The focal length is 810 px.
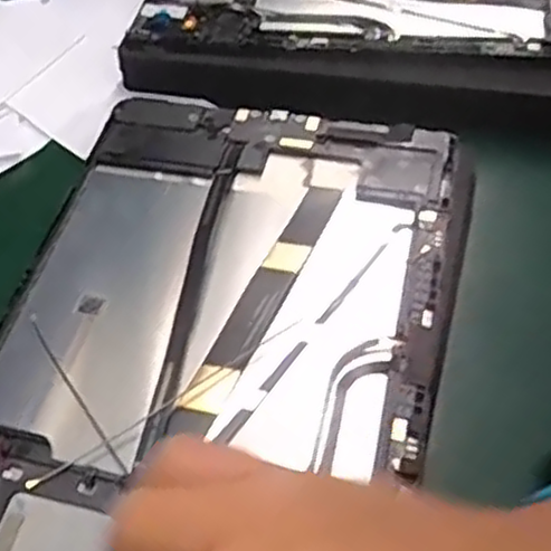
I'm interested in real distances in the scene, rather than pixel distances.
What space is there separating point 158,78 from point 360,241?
0.16 meters

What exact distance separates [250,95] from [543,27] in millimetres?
137

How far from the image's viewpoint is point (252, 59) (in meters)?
0.40

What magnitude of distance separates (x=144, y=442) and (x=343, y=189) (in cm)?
13.5

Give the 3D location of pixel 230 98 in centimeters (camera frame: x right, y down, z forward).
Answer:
(-2.4, -8.8, 41.0)

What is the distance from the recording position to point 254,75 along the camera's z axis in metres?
0.40

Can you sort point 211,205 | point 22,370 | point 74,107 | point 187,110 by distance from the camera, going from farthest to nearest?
point 74,107 > point 187,110 > point 211,205 > point 22,370

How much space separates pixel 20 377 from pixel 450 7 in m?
0.28

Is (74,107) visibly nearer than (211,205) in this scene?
No

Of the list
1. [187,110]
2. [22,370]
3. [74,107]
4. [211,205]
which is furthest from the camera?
[74,107]

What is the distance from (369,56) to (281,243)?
12.6 centimetres

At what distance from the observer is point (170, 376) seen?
26.7 cm

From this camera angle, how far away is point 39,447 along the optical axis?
9.83 inches

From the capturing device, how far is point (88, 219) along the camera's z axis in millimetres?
319

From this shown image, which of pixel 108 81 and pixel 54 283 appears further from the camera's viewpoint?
pixel 108 81

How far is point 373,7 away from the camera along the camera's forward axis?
1.380 ft

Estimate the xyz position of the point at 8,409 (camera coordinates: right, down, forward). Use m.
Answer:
(-0.089, 0.045, 0.259)

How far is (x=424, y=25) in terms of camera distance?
40.9 cm

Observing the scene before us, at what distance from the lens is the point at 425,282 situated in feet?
0.98

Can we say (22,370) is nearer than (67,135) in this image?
Yes

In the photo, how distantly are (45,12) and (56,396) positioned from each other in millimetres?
282

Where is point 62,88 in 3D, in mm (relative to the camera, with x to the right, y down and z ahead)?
(-112, -97, 414)

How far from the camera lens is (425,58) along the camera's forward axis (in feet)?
1.28
